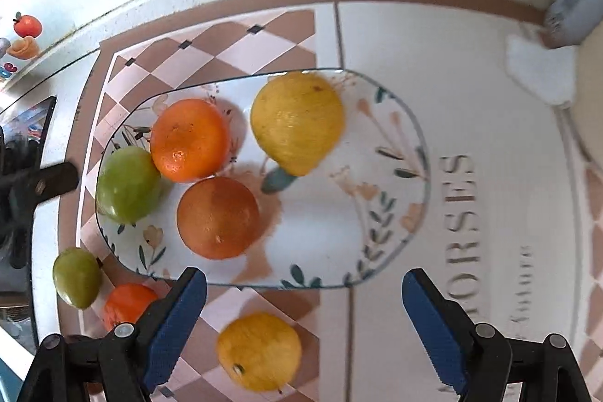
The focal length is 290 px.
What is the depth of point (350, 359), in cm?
18.7
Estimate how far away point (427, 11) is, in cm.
23.2
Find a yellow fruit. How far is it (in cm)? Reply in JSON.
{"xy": [297, 124], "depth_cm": 16.2}
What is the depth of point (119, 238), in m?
0.209
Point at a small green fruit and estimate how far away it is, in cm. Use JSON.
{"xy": [77, 277], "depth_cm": 19.1}
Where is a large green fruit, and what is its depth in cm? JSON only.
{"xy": [128, 184], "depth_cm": 18.2}
